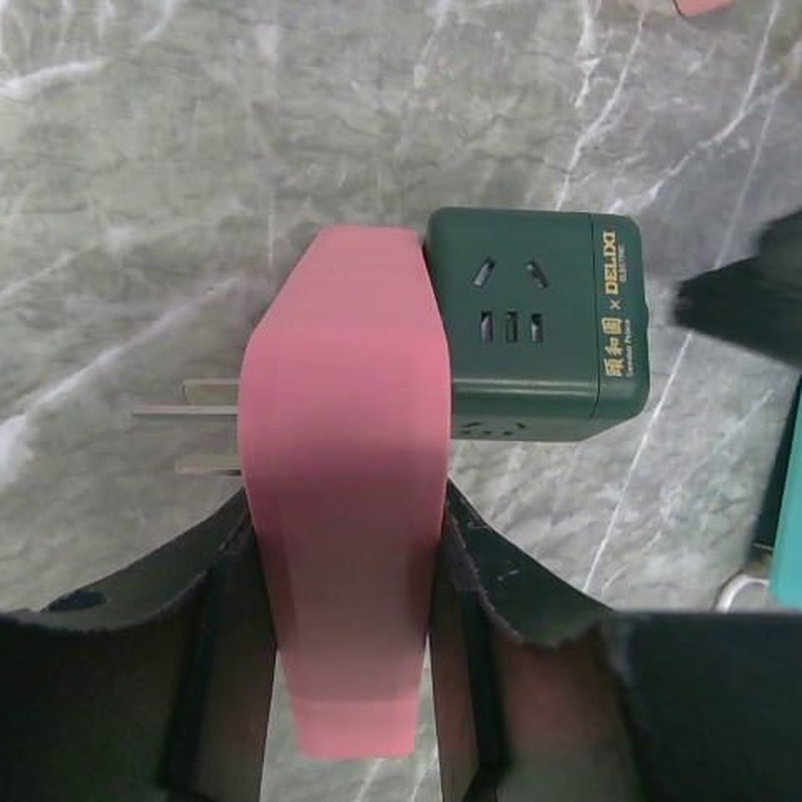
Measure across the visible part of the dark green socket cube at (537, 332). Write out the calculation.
True span ≈ 6.2 cm
Edges: (534, 212), (540, 441)
Span in pixels = √((540 − 534)² + (441 − 212)²) = 229 px
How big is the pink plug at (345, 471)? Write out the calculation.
True span ≈ 14.1 cm
Edges: (345, 226), (345, 757)
Span in pixels = 757 − 226 = 531 px
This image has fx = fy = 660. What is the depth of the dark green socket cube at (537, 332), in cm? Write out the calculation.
Depth = focal length × true span / span in pixels = 660 × 6.2 / 229 = 17.9 cm
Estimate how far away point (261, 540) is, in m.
0.11
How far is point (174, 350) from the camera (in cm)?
20.0
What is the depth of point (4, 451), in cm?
18.3
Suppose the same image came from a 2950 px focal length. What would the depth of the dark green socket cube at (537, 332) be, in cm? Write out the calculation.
Depth = focal length × true span / span in pixels = 2950 × 6.2 / 229 = 79.9 cm
